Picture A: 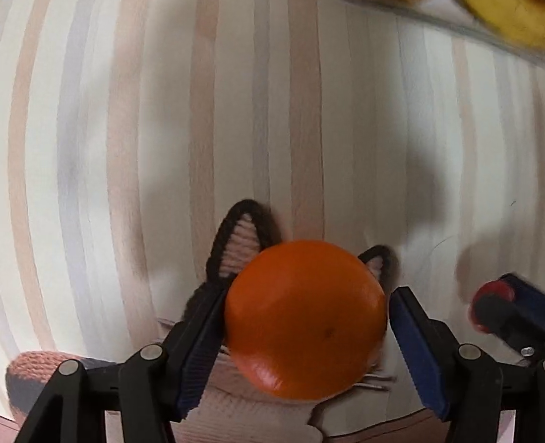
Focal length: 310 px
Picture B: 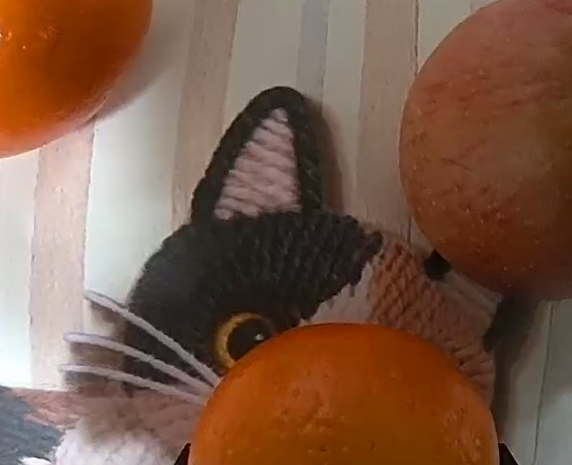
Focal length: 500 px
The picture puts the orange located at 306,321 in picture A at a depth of 4 inches.
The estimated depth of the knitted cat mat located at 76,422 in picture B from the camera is 4 inches.
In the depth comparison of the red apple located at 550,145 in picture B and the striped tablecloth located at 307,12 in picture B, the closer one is the red apple.
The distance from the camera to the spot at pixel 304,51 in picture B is 5 inches.
